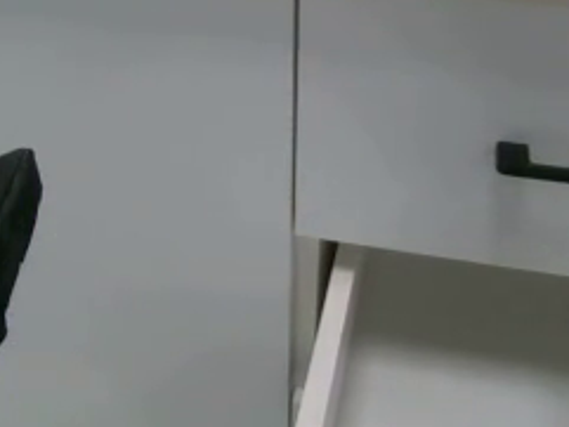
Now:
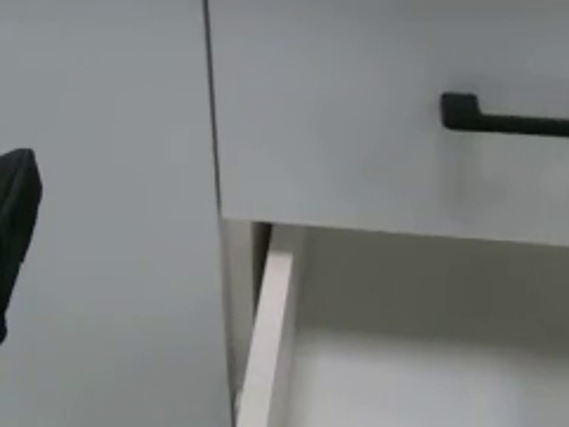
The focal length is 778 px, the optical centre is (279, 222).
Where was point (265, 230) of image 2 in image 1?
[331, 247]
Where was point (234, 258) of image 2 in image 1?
[302, 269]
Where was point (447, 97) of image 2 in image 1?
[502, 146]
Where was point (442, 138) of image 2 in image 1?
[495, 180]
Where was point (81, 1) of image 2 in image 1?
[190, 46]
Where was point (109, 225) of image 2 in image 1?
[195, 234]
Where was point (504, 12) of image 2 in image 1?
[556, 77]
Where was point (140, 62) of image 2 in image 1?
[235, 99]
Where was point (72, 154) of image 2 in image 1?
[169, 172]
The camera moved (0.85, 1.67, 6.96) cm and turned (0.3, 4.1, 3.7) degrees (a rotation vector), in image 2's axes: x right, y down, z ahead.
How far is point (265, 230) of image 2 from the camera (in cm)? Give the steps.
Same point in image 1: (331, 247)
Lens distortion: small
Without the rotation = (331, 247) rotated by (-0.3, -4.1, -3.7) degrees = (277, 249)
Parallax in y = 249 - 230 = 19 px
Pixels from centre = 249 - 222 = 27 px
Depth = (focal length * move down - pixels from centre * move ahead) / parallax = (778 * 1.67 - 27 * 6.96) / 19 = (1299.26 - 187.92) / 19 = 1111.34 / 19 = 58.5 cm
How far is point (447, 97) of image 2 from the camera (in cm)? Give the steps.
Same point in image 1: (502, 146)
Lens distortion: small
Without the rotation = (502, 146) rotated by (-0.3, -4.1, -3.7) degrees = (438, 139)
Parallax in y = 139 - 97 = 42 px
Pixels from centre = 139 - 222 = -83 px
Depth = (focal length * move down - pixels from centre * move ahead) / parallax = (778 * 1.67 - (-83) * 6.96) / 42 = (1299.26 - (-577.68)) / 42 = 1876.94 / 42 = 44.7 cm
